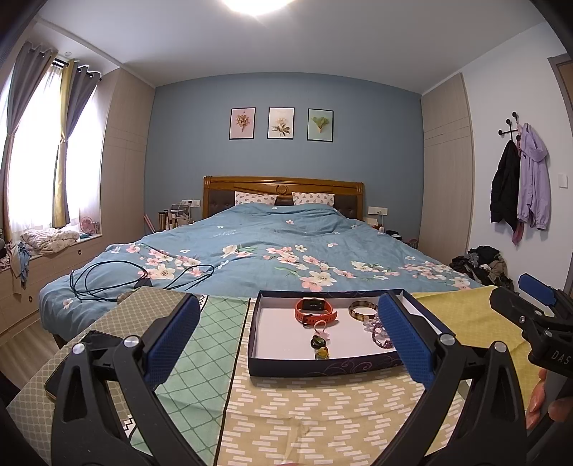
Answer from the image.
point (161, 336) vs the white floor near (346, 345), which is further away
The white floor near (346, 345) lies farther out.
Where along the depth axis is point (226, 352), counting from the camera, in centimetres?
Approximately 25.8 centimetres.
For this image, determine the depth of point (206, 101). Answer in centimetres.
227.2 centimetres, roughly.
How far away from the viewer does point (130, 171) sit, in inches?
Close to 83.5 inches.
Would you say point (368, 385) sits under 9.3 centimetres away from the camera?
no
